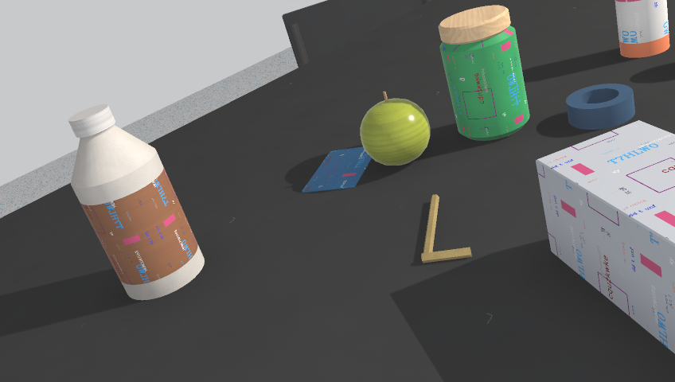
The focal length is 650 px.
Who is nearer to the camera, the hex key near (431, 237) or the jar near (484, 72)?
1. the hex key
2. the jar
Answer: 1. the hex key
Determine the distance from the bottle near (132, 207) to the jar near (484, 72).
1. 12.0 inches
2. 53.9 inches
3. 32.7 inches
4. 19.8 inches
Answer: 1. 12.0 inches
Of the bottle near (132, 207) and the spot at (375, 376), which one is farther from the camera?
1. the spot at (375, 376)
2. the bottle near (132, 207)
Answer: 2. the bottle near (132, 207)
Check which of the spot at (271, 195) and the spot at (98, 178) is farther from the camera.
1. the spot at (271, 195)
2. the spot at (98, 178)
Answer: 1. the spot at (271, 195)
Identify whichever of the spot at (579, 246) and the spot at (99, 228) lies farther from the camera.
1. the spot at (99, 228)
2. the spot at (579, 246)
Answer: 1. the spot at (99, 228)
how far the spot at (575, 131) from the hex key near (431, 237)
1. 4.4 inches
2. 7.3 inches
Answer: 2. 7.3 inches
